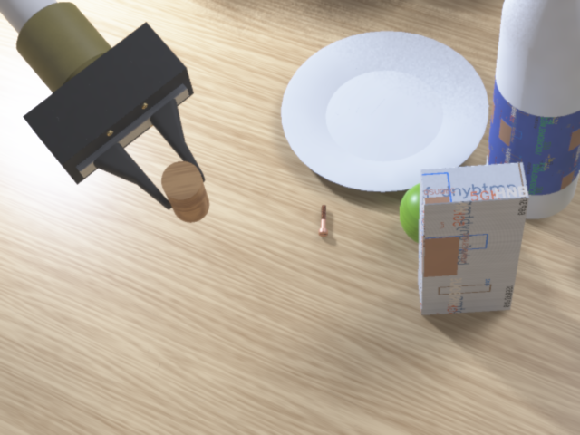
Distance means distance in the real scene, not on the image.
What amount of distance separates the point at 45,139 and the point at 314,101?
0.38 meters

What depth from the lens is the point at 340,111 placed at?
1113mm

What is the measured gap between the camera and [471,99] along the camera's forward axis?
109.4 cm

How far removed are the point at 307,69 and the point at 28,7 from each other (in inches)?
14.53

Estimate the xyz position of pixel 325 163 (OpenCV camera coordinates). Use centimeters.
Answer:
(3.6, -5.4, 106.6)

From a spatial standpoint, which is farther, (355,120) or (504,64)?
(355,120)

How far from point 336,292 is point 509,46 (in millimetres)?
284

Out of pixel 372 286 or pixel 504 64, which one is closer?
pixel 504 64

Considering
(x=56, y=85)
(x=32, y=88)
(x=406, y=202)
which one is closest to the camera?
(x=56, y=85)

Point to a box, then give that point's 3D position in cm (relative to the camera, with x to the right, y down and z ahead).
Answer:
(470, 236), at (14.7, 1.6, 86.6)

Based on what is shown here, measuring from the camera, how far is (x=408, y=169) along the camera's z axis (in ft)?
3.46

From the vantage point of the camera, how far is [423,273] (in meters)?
0.91

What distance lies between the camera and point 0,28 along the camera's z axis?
1233 millimetres

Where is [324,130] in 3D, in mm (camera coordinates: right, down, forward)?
(36, -90, 1099)

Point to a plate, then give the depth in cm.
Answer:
[384, 110], 110.9 cm

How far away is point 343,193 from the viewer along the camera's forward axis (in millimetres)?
1059

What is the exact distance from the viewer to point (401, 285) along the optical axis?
0.99 metres

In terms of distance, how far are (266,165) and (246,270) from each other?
0.13 meters

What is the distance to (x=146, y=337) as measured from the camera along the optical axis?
38.93 inches
